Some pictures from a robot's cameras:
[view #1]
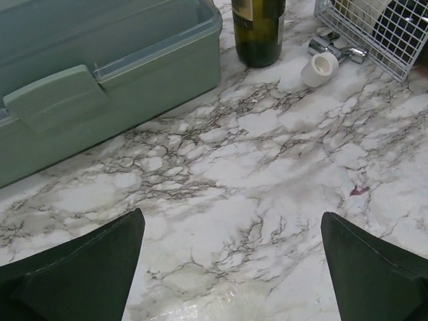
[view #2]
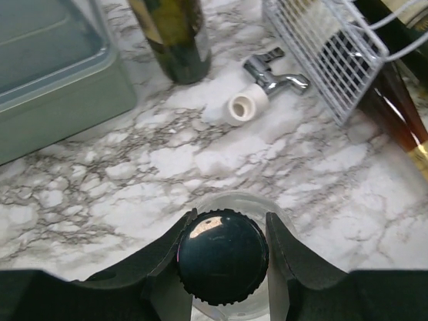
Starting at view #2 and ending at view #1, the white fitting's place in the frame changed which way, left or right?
right

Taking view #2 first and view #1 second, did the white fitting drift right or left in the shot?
right

